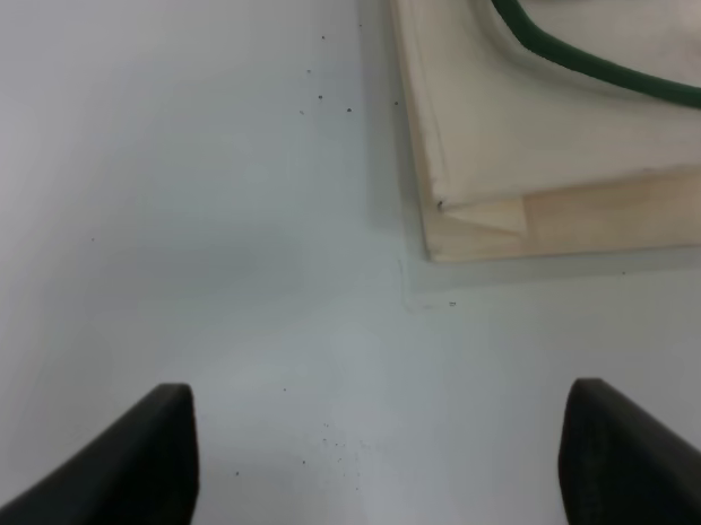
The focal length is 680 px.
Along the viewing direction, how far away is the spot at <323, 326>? 0.359 m
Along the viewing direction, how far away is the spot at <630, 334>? 0.353 m
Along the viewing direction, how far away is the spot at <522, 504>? 0.309 m
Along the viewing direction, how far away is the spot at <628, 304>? 0.362 m
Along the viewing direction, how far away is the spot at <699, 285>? 0.367 m
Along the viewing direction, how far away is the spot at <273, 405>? 0.337 m
